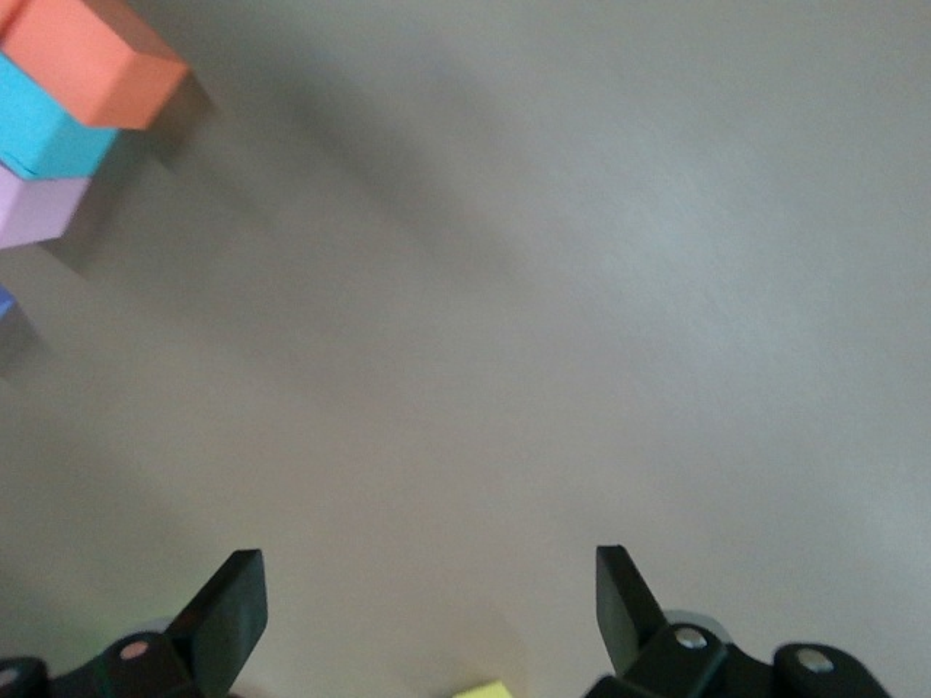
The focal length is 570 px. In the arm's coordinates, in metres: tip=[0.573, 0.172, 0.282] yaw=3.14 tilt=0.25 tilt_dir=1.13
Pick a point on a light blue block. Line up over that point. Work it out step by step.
Light blue block: pixel (44, 144)
Where the gripper would land: (490, 304)
Gap right in the picture ≈ -0.287 m
Gap up in the picture ≈ 0.120 m
Picture right, in the arm's axes = (cos(yaw), sin(yaw)) = (cos(3.14), sin(3.14)) = (-1.000, 0.002)
Picture up, in the arm's axes = (-sin(yaw), cos(yaw)) = (-0.002, -1.000)
Move = gap right × picture right + gap up × picture up = -0.287 × (-1.000, 0.002) + 0.120 × (-0.002, -1.000) = (0.287, -0.121) m
Target = tip + move = (0.573, 0.172) + (0.287, -0.121) = (0.860, 0.051) m
Distance to move = √(0.287² + (-0.121)²) = 0.311 m
Lined up already (within 0.02 m)? 0.311 ≥ 0.02, so no
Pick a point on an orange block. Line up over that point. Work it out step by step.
Orange block: pixel (92, 51)
Where the gripper would land: (490, 304)
Gap right in the picture ≈ -0.238 m
Gap up in the picture ≈ 0.173 m
Picture right, in the arm's axes = (cos(yaw), sin(yaw)) = (cos(3.14), sin(3.14)) = (-1.000, 0.002)
Picture up, in the arm's axes = (-sin(yaw), cos(yaw)) = (-0.002, -1.000)
Move = gap right × picture right + gap up × picture up = -0.238 × (-1.000, 0.002) + 0.173 × (-0.002, -1.000) = (0.238, -0.173) m
Target = tip + move = (0.573, 0.172) + (0.238, -0.173) = (0.811, -0.001) m
Distance to move = √(0.238² + (-0.173)²) = 0.294 m
Lined up already (within 0.02 m)? 0.294 ≥ 0.02, so no
